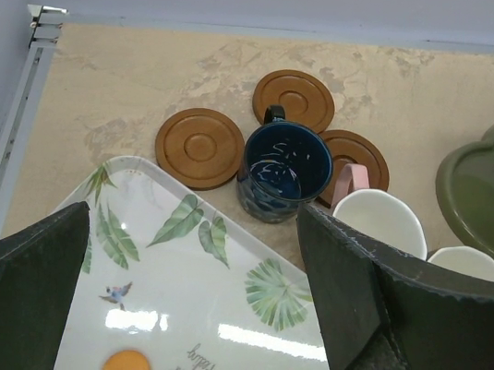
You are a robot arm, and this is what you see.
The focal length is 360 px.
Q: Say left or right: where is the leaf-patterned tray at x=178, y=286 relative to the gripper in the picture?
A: left
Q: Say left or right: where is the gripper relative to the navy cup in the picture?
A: left
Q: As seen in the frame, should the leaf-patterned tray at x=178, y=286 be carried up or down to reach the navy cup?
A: up
